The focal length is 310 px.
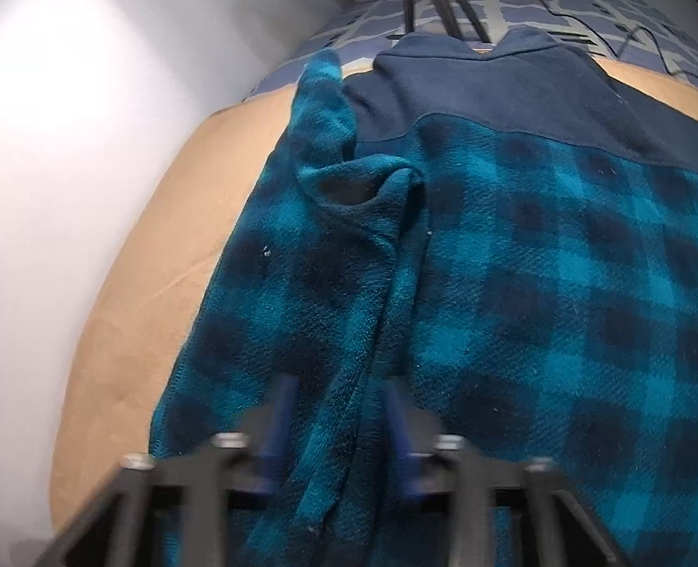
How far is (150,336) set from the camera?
11.88 inches

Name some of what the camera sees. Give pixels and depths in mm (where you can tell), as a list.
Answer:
- patterned blanket (587, 12)
- tan cover (138, 302): 340 mm
- sleeve (327, 114)
- fleece shirt (536, 277)
- white wall (52, 150)

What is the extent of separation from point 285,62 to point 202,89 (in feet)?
0.720

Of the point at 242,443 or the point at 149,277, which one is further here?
the point at 149,277

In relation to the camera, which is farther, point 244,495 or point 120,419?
point 120,419

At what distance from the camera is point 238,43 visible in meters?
0.521

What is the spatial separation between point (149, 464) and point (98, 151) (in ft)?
1.811

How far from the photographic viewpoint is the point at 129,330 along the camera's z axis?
0.326 meters

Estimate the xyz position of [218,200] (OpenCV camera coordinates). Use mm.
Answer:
(-160, -105, 359)

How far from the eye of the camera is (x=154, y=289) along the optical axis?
33.5 centimetres

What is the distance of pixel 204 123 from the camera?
1.727 ft

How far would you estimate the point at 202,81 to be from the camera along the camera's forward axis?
0.497 metres

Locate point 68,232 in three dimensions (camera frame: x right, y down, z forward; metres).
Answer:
(-0.450, -0.091, 0.354)

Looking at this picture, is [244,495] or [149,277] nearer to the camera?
[244,495]

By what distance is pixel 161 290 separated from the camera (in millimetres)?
327

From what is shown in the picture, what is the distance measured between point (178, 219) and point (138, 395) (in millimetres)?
238

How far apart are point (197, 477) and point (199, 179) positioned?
17.60 inches

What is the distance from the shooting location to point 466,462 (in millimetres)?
65
